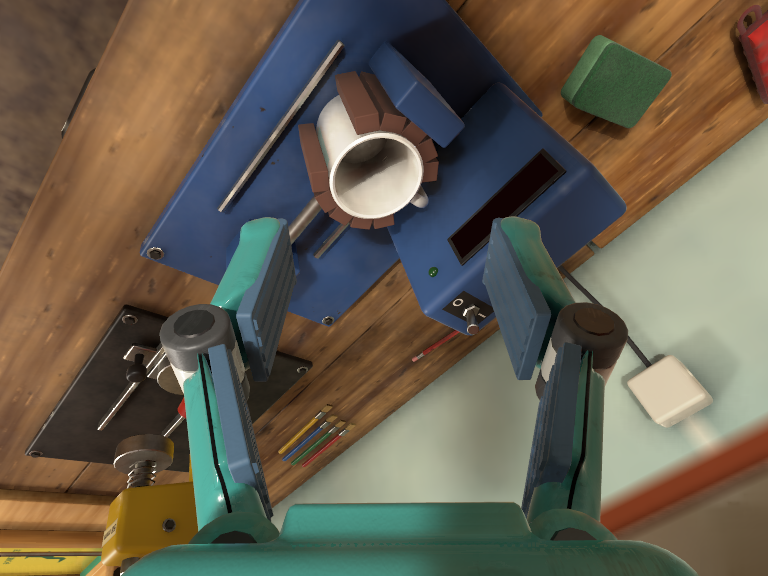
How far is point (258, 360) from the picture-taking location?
0.369ft

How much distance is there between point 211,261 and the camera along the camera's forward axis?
508 mm

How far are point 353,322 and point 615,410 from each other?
14.87 inches

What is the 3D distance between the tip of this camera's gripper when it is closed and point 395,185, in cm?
29.4

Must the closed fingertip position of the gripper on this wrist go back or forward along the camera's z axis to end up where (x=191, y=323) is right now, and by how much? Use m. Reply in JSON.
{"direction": "back", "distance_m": 0.037}

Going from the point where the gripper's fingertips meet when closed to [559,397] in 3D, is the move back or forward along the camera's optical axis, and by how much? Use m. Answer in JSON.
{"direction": "back", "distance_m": 0.051}

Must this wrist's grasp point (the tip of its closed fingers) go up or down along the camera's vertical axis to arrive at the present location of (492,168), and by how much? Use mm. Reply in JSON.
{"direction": "up", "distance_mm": 100}

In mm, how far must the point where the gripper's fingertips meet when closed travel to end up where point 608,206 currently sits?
288

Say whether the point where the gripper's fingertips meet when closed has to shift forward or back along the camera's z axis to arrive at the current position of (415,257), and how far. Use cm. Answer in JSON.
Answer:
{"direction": "forward", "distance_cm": 29.4}

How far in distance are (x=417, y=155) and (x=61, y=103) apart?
3.992ft

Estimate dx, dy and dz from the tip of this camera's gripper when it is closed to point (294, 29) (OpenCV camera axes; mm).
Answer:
(-75, -206, 232)

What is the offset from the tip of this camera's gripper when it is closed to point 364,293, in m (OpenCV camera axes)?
(-0.029, 0.013, 0.498)

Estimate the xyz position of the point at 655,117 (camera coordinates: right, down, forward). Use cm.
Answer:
(32.8, -20.6, 54.5)

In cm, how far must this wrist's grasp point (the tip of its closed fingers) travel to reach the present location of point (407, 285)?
50.9

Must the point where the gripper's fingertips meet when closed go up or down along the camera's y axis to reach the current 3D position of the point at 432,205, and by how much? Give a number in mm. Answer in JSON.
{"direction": "up", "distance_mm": 75}

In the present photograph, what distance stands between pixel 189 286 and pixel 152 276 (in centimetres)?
4.2

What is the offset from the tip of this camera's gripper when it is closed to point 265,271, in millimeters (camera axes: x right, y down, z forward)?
(-32, 1, -20)

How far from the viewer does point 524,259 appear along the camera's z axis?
119mm

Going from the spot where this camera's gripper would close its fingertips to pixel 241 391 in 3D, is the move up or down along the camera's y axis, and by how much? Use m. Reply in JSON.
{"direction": "down", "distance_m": 0.027}

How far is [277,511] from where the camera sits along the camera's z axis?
3.452 ft
